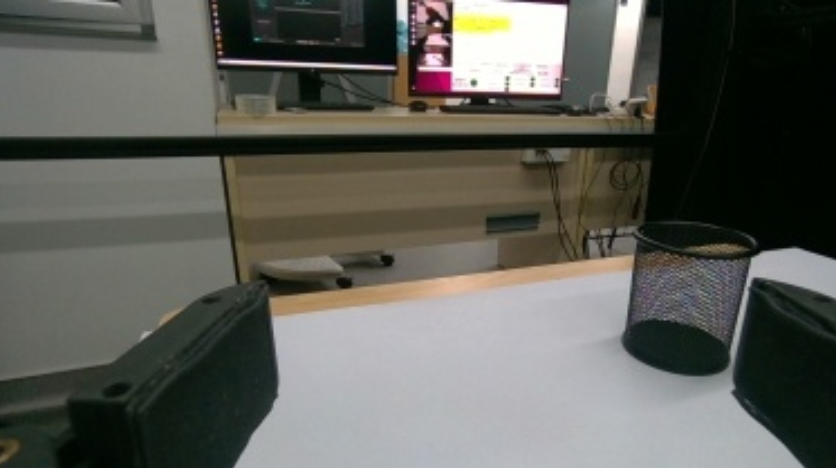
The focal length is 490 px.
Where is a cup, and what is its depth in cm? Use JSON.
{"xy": [686, 296], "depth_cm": 34.9}
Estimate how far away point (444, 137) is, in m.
1.201
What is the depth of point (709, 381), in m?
0.357
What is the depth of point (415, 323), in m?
0.438
